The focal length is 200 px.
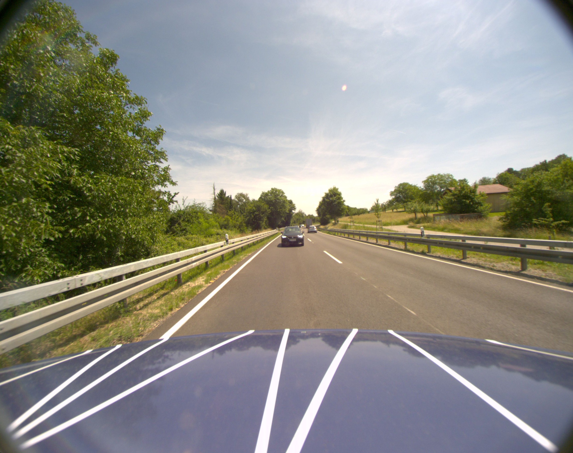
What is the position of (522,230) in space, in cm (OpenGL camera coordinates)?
(2119, -17, -1814)

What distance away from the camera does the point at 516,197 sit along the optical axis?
17940 mm

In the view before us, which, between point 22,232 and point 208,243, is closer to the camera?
point 22,232

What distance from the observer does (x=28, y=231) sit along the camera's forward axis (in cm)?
497

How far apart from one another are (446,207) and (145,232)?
36.1 meters

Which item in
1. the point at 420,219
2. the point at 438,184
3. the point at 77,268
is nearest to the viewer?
the point at 77,268

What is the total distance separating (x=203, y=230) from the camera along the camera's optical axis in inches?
1016

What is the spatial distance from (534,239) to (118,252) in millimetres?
27874

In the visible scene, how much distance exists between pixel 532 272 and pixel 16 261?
15.3 metres

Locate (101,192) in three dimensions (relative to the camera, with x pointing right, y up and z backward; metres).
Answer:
(-6.77, 1.31, -7.30)

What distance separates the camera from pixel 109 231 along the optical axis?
7.56m

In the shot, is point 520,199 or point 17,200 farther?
point 520,199

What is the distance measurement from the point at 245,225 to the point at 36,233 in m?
49.3

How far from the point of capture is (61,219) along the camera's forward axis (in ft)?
23.8

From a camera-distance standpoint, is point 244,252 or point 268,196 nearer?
point 244,252

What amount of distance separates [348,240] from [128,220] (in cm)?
1815

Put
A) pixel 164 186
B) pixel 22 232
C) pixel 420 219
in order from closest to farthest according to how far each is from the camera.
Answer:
pixel 22 232 < pixel 164 186 < pixel 420 219

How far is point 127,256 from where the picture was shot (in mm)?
10082

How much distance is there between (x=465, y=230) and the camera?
21.5 metres

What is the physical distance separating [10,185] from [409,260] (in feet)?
41.6

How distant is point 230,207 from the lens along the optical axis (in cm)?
7944

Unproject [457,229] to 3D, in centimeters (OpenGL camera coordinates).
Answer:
(1915, -11, -2272)

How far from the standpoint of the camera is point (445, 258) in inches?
363
